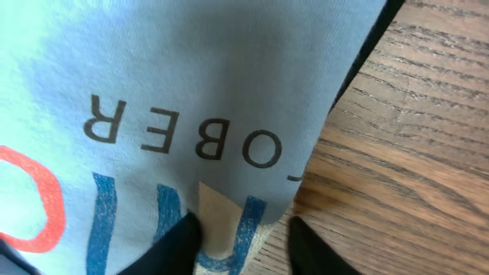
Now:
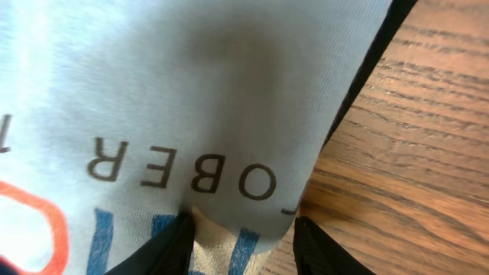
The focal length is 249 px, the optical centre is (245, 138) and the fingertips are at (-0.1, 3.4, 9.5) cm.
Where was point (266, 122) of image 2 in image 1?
[270, 84]
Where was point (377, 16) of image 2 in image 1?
out of view
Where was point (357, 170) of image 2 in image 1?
[360, 140]
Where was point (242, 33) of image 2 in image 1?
out of view
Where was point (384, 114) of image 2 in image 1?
[392, 81]
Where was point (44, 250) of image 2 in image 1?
[36, 218]
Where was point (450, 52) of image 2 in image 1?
[465, 15]
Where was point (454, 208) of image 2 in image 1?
[455, 180]
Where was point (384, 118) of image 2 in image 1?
[391, 86]
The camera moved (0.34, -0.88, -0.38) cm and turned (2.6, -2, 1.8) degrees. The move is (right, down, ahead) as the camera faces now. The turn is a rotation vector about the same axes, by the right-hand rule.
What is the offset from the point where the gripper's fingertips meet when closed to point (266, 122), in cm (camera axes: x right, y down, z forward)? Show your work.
Match in image 1: (270, 84)
Lens distortion: small
Without the rotation = (270, 84) rotated by (-2.6, 2, -1.8) degrees = (277, 95)
Disparity in y = 95 - 122 = -27 px
Pixels from centre = 95 - 138 = -43 px
Depth = (focal length * move down - pixels from centre * move ahead) / disparity = (249 * (-0.88) - (-43) * (-0.38)) / (-27) = (-219.12 - 16.34) / (-27) = -235.46 / (-27) = 8.7 cm
Right of the camera = (x - centre x) * depth / focal length = (266 - 245) * 8.7 / 249 = 0.7 cm
Down from the camera = (y - centre y) * depth / focal length = (122 - 138) * 8.7 / 249 = -0.6 cm
From the fingertips = (right, down, depth) - fingertips = (0.7, -0.6, 8.7) - (-0.1, 3.4, 9.5) = (0.8, -4.0, -0.8) cm
Between the fingers? no
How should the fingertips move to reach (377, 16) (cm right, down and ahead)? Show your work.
Match in image 1: out of view, so can't triangulate
Depth: about 7.9 cm
Right of the camera = (x - centre x) * depth / focal length = (377 - 245) * 7.9 / 249 = 4.2 cm
Down from the camera = (y - centre y) * depth / focal length = (16 - 138) * 7.9 / 249 = -3.9 cm
From the fingertips = (right, down, depth) - fingertips = (4.2, -3.9, 7.9) - (-0.1, 3.4, 9.5) = (4.3, -7.3, -1.6) cm
Between the fingers? no
